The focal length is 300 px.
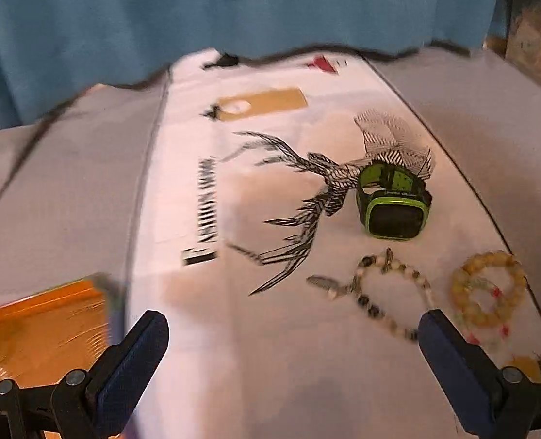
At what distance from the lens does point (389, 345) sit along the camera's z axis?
172 millimetres

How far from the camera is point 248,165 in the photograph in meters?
0.292

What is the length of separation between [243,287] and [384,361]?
111mm

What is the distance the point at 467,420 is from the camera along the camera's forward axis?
0.186ft

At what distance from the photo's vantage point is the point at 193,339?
0.193 metres

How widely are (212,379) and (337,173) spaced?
0.204m

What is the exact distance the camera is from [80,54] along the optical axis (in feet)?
1.302

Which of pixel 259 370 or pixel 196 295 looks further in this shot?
pixel 196 295

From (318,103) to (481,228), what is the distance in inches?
9.44

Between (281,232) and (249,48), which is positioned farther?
(249,48)

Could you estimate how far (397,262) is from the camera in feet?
0.681

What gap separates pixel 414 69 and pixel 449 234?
32.5cm

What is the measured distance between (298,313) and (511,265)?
0.594ft

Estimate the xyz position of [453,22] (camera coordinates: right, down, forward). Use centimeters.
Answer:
(32.1, -36.4, 37.6)

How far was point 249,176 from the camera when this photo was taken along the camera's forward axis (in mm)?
281

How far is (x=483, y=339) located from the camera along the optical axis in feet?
0.520

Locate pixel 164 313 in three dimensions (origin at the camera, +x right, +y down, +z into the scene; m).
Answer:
(-0.081, 0.070, 0.207)

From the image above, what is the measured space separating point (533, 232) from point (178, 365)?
1.061ft

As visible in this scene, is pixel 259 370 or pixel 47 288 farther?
pixel 47 288

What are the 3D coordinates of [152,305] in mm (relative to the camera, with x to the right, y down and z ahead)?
(-93, 65, 213)

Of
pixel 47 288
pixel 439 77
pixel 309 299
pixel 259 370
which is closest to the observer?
pixel 259 370

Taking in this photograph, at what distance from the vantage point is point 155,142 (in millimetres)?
342

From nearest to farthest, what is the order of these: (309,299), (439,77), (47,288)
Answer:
1. (309,299)
2. (47,288)
3. (439,77)
